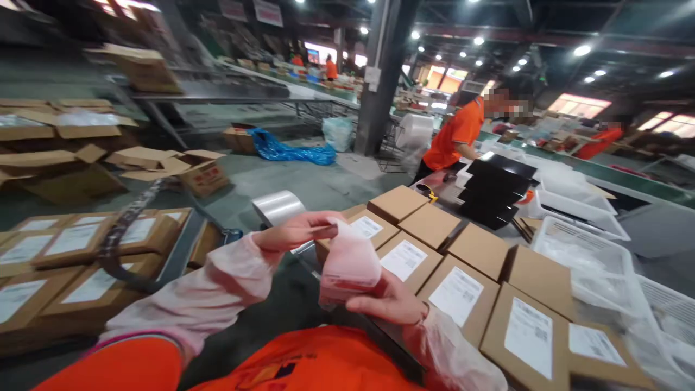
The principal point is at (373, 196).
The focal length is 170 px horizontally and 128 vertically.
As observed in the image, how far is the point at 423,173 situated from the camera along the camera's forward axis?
1.569 meters

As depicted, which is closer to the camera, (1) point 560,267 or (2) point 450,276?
(2) point 450,276

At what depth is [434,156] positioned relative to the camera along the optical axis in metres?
1.307

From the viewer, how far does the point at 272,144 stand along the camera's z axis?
2.504 metres

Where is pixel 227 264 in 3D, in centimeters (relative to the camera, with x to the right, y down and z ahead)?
(-17.9, 11.1, 21.2)

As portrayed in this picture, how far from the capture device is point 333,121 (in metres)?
2.675

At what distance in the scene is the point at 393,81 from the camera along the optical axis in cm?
199.1

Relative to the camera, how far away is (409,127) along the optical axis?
71.98 inches

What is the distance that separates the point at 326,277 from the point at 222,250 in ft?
0.483

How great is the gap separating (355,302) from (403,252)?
0.829 feet

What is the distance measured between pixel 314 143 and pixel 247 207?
2.482 metres

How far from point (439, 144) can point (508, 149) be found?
0.845 metres

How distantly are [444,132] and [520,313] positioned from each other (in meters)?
1.264

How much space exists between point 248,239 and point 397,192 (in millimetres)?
495

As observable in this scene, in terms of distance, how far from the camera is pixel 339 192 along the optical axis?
2.009 m

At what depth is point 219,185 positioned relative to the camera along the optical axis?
70.10 inches

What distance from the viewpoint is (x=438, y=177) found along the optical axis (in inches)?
50.50

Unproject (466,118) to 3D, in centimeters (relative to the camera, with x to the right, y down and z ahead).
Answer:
(56.9, -63.6, 105.0)

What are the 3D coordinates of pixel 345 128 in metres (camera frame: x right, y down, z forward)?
(-0.430, -1.407, 2.685)
